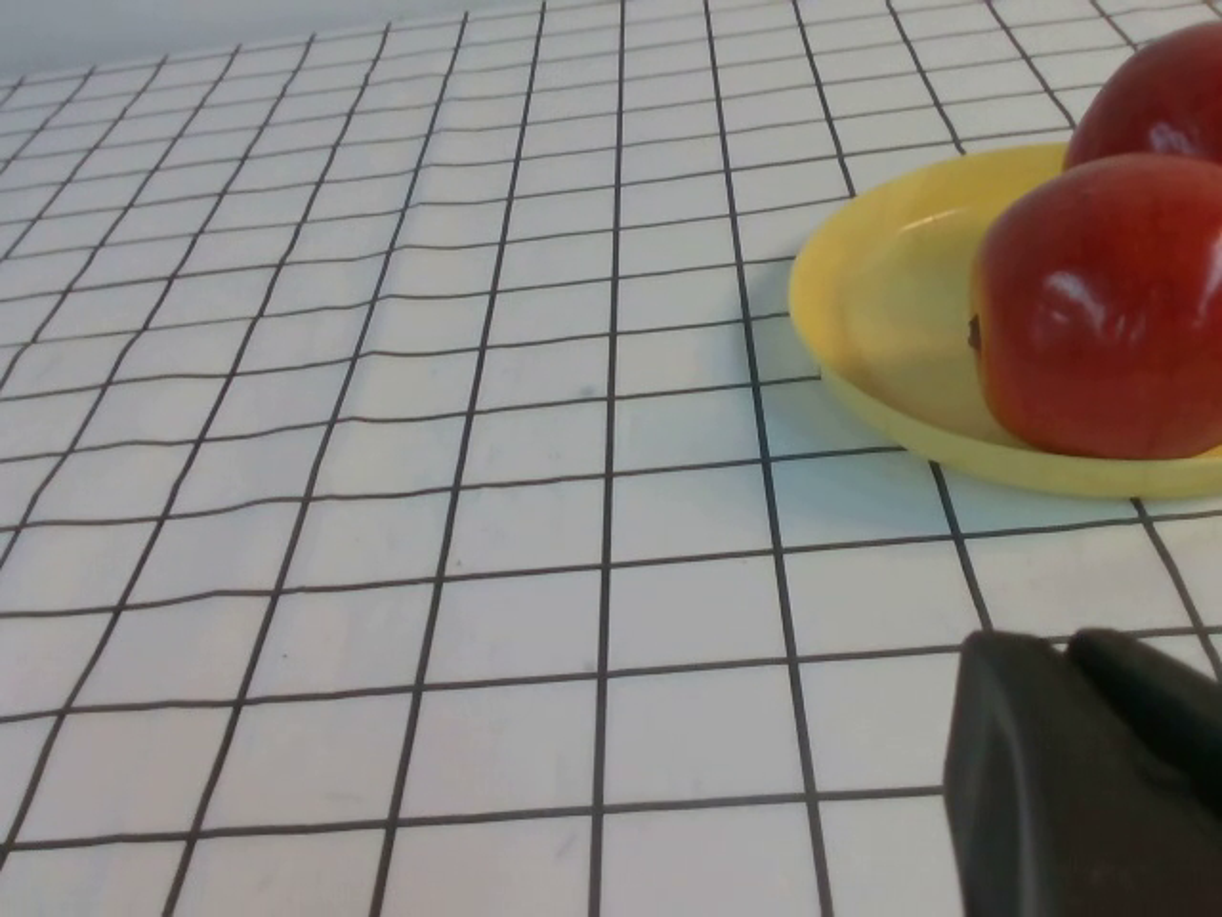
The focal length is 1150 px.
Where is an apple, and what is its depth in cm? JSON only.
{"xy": [1108, 308], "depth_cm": 27.1}
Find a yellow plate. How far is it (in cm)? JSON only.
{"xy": [869, 308], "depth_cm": 39.6}
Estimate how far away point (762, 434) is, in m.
0.356
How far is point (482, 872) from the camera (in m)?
0.253
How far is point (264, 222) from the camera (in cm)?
53.5
